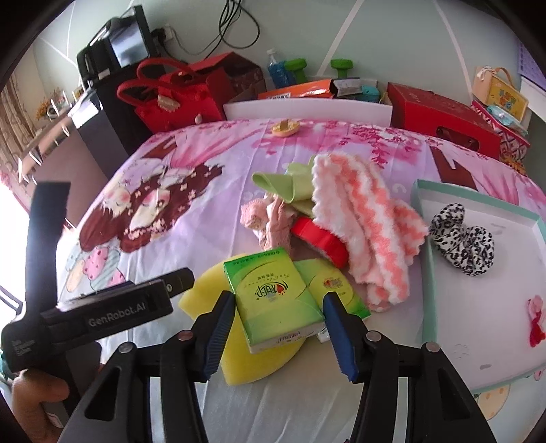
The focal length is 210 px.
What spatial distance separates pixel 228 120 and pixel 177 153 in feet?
0.61

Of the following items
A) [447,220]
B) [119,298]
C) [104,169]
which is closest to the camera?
[119,298]

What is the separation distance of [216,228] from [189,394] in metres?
0.21

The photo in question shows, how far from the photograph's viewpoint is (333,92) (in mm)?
359

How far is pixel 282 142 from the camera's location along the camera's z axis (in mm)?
340

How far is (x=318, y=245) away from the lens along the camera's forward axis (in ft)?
0.52

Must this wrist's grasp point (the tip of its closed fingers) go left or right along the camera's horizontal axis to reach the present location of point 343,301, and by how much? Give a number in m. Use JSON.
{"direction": "right", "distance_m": 0.050}

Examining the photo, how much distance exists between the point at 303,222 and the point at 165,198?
243 millimetres

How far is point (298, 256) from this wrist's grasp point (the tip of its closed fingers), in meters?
0.07

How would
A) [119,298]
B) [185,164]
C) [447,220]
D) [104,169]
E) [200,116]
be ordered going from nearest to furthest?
1. [119,298]
2. [447,220]
3. [185,164]
4. [200,116]
5. [104,169]

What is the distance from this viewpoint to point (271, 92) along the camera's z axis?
463 mm

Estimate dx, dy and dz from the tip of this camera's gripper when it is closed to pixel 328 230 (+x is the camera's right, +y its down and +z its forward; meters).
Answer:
(0.038, -0.044, 0.025)

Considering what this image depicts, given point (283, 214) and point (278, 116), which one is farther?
point (278, 116)

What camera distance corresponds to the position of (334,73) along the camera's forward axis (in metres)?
0.53

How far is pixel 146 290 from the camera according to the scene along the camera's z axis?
96 millimetres

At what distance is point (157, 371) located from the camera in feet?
0.19

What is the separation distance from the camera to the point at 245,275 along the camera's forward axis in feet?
0.42

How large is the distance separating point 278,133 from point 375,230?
275 millimetres

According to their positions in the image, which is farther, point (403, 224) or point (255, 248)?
point (255, 248)

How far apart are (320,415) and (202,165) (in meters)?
0.39

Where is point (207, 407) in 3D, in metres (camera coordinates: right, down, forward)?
(-0.059, 0.142, 0.130)

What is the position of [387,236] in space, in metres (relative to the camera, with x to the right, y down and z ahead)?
(0.085, -0.003, 0.145)

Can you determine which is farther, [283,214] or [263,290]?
[283,214]

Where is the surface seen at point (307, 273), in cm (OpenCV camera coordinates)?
(2.3, 2.5, 15.5)

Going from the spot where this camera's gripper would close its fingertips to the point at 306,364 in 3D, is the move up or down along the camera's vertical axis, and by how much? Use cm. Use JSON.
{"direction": "down", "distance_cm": 6.2}

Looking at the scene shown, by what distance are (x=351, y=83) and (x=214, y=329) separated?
569 mm

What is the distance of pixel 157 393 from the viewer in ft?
0.45
